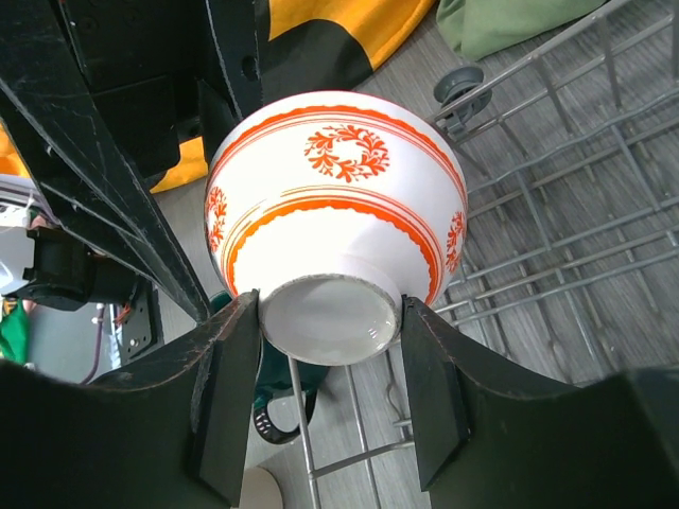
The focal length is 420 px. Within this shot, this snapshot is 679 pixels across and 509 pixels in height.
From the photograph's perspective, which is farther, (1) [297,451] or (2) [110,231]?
(1) [297,451]

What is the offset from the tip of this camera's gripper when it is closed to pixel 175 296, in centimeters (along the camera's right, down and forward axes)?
(-6.3, -0.1, 1.5)

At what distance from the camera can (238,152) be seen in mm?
144

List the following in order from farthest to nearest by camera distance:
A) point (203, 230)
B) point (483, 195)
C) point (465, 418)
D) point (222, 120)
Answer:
1. point (203, 230)
2. point (483, 195)
3. point (222, 120)
4. point (465, 418)

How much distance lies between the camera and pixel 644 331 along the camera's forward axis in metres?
0.229

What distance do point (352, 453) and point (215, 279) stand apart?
0.804ft

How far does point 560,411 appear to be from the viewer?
0.146ft

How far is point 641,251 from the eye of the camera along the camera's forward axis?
236 millimetres

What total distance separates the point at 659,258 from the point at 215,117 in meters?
0.241

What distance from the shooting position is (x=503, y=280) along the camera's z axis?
11.02 inches

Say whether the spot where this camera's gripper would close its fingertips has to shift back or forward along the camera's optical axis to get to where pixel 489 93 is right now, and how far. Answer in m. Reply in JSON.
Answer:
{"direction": "forward", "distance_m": 0.080}

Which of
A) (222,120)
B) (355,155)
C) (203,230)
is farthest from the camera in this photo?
(203,230)

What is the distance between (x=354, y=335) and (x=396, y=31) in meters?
0.309

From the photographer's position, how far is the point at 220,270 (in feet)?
0.522

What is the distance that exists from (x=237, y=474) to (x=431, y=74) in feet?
1.078

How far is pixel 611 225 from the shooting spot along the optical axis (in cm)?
24.1

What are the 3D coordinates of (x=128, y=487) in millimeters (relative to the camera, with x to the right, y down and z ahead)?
(-32, 35, 61)

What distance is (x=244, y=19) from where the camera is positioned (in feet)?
0.495

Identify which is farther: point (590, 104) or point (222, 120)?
point (590, 104)

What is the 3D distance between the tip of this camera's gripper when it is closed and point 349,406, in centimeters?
21.8

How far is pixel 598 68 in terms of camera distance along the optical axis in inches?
10.51

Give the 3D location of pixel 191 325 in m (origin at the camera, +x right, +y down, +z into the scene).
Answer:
(-0.177, 0.084, 0.490)

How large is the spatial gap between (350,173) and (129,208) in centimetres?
7.5

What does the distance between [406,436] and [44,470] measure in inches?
11.60

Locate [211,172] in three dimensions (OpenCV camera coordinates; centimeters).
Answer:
(-4.9, -3.1, 15.8)

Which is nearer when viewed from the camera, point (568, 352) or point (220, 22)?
point (220, 22)

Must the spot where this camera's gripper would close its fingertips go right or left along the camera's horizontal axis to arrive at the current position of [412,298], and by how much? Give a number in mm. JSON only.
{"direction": "right", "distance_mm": 26}
